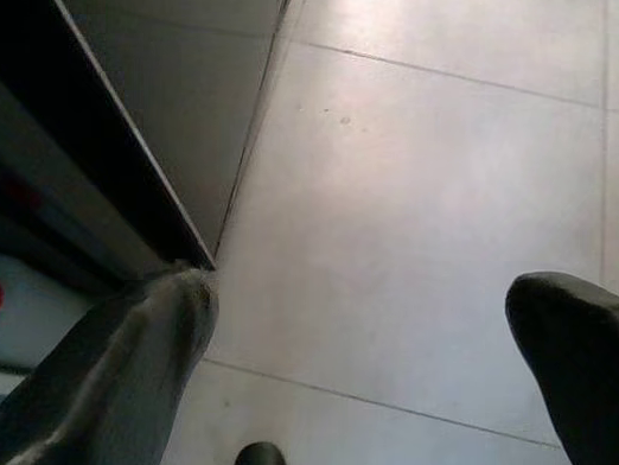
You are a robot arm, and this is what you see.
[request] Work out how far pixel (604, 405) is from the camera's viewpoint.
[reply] Close to 71 mm.
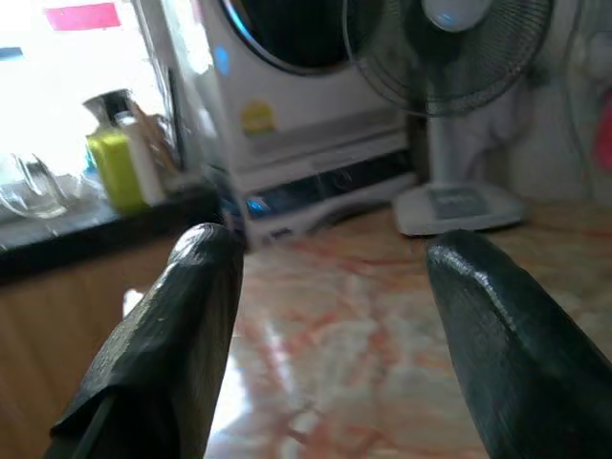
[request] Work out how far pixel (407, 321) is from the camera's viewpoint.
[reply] Close to 501 mm.
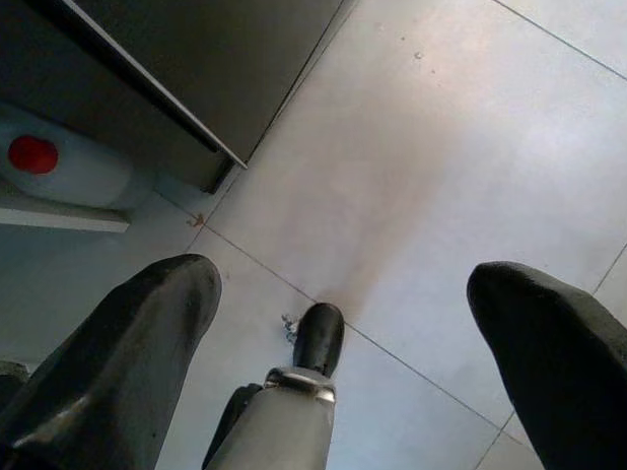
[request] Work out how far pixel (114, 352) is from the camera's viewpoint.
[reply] Close to 61 mm.
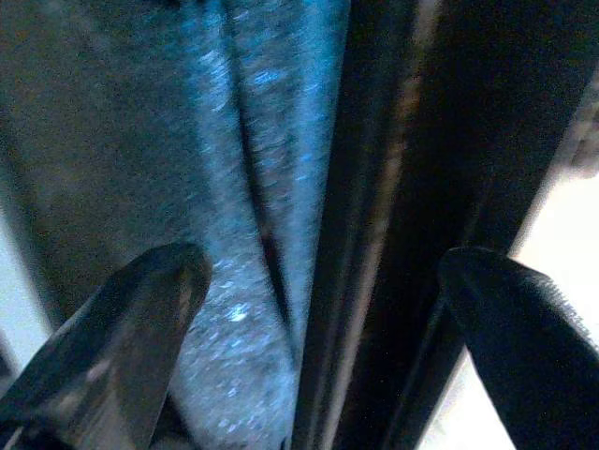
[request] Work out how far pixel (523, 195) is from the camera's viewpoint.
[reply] Close to 94 mm.
